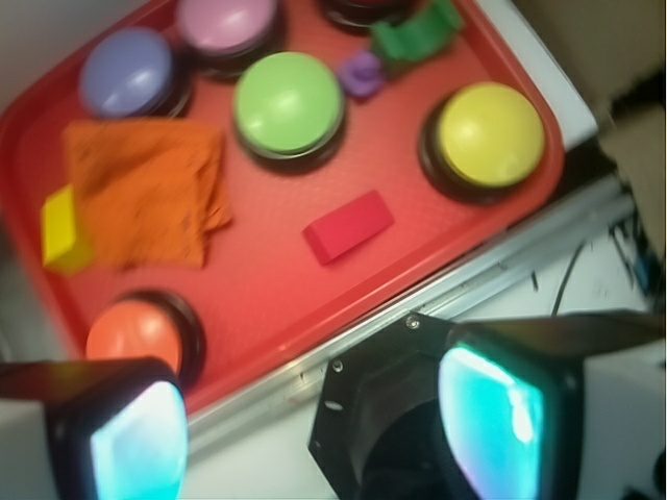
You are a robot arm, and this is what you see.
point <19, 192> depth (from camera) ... 275 mm
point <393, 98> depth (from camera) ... 266 mm
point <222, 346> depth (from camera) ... 262 mm
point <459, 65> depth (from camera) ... 265 mm
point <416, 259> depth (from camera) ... 250 mm
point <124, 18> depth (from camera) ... 269 mm
